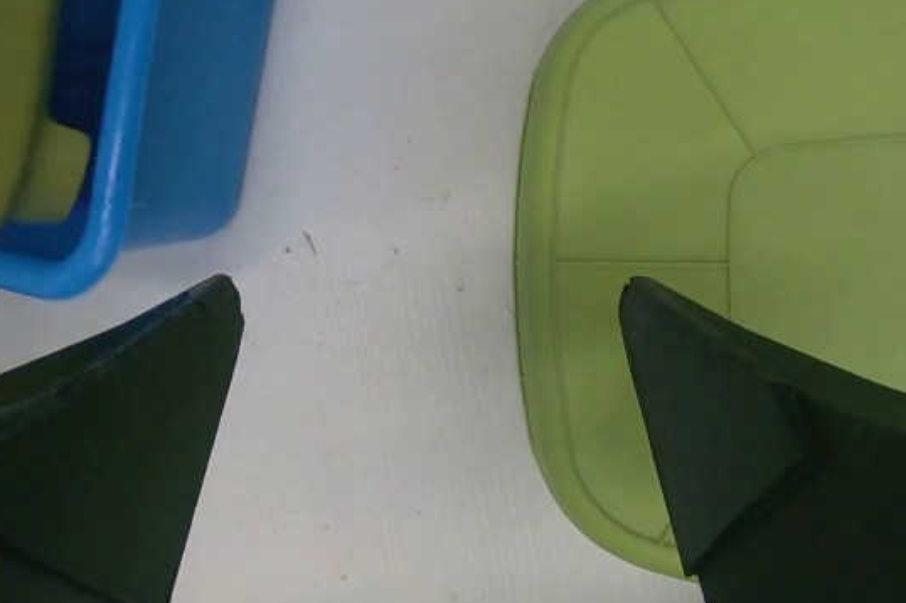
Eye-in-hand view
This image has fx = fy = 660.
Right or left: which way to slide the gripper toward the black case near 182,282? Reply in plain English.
I'd need a view that shows the black case, and this one doesn't.
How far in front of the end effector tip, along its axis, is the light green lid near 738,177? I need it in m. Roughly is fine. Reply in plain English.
I'd say 0.08 metres.
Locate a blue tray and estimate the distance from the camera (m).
191,59, 0.32 metres
